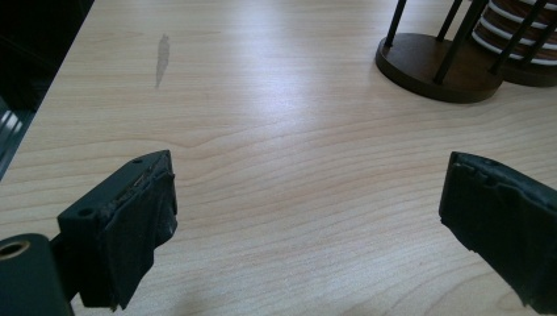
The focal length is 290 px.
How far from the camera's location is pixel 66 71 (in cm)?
21.2

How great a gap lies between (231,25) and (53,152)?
0.209 meters

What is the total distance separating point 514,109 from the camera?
0.751ft

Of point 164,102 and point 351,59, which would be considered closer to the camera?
point 164,102

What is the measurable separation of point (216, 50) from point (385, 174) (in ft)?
0.597

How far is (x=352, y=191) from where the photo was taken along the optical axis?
6.10 inches

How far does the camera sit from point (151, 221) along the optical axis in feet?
0.247

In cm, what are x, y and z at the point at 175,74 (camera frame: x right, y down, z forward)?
(-8.0, -6.5, 22.2)

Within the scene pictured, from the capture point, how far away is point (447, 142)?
0.629ft

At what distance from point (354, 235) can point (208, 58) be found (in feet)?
0.619

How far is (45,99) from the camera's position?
7.41 inches

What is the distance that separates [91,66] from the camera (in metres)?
0.220

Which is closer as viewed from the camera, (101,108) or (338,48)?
(101,108)

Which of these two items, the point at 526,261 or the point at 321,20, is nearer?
the point at 526,261

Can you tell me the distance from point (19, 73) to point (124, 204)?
1.385 meters

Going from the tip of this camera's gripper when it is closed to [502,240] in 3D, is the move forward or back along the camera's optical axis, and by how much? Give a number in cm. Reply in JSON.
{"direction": "back", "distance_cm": 4.0}

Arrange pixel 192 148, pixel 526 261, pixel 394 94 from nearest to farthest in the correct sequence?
pixel 526 261
pixel 192 148
pixel 394 94

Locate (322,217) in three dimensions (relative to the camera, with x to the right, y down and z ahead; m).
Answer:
(0.023, 0.030, 0.142)

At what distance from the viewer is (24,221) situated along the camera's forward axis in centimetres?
12.7

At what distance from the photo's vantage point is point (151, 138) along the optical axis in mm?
170

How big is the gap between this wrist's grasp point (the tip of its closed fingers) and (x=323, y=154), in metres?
0.064

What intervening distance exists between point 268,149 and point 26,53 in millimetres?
1287

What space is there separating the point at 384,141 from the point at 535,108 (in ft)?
0.502

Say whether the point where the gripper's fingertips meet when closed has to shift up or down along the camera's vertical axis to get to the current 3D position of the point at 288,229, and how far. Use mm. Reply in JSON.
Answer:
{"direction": "down", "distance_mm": 28}

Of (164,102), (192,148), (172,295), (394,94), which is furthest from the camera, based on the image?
(394,94)

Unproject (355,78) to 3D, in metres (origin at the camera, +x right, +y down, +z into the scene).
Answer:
(0.067, -0.067, 0.242)

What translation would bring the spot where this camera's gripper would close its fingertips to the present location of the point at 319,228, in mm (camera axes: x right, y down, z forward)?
(10, 28, 25)
